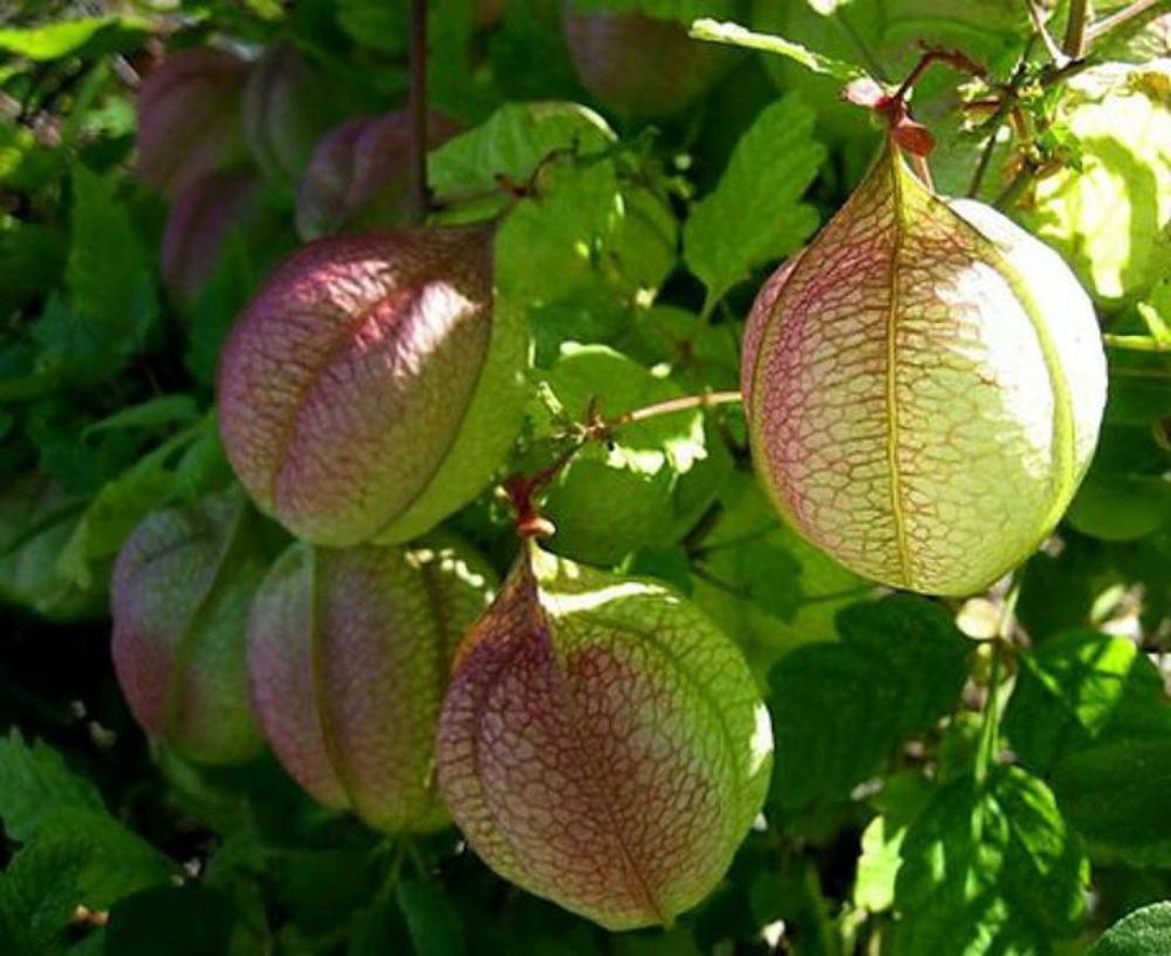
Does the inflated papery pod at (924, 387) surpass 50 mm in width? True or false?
false
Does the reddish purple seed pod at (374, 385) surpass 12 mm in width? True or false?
true
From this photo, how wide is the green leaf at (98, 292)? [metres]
Measured across, the green leaf at (98, 292) comes to 0.013 m.
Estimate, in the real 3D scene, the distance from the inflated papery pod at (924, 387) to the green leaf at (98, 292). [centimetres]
The green leaf at (98, 292) lies at a distance from the inflated papery pod at (924, 387) of about 16.3 cm.
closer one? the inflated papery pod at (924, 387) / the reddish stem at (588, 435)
Looking at the inflated papery pod at (924, 387) and the reddish stem at (588, 435), the camera sits closer to the inflated papery pod.
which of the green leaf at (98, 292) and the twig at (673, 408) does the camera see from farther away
In terms of distance to the camera, between the green leaf at (98, 292) and the twig at (673, 408) the larger belongs to the green leaf.
